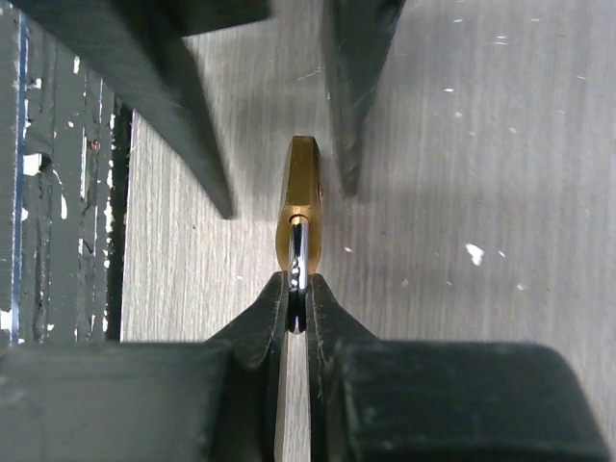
The spot at (583, 40) appears at a camera distance of 7.0 in.
The distance between the lens and the spot at (29, 48) is 8.8 in.
Judging by eye, the spot at (420, 170) is 7.6 in from the camera.
The estimated depth of the spot at (192, 256) from the camera is 8.3 in.
The camera sees the spot at (563, 350) at a depth of 7.2 in.
The spot at (468, 212) sits 7.4 in from the camera.
